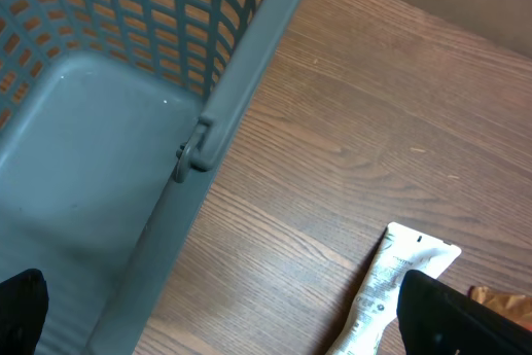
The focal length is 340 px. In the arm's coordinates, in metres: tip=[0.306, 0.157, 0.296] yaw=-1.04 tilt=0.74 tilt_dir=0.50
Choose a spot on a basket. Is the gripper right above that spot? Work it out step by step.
Basket: pixel (71, 87)
Spot straight below the gripper: (210, 272)
Gap right in the picture ≈ -0.179 m
Gap up in the picture ≈ 0.221 m
Picture right, in the arm's axes = (cos(yaw), sin(yaw)) = (cos(-1.04), sin(-1.04)) = (0.506, -0.862)
Picture up, in the arm's axes = (-sin(yaw), cos(yaw)) = (0.862, 0.506)
Move = gap right × picture right + gap up × picture up = -0.179 × (0.506, -0.862) + 0.221 × (0.862, 0.506) = (0.100, 0.266) m
Target = tip + move = (0.306, 0.157) + (0.100, 0.266) = (0.406, 0.423) m
Distance to move = √(0.100² + 0.266²) = 0.284 m
Lined up (within 0.02 m)? 0.284 ≥ 0.02, so no
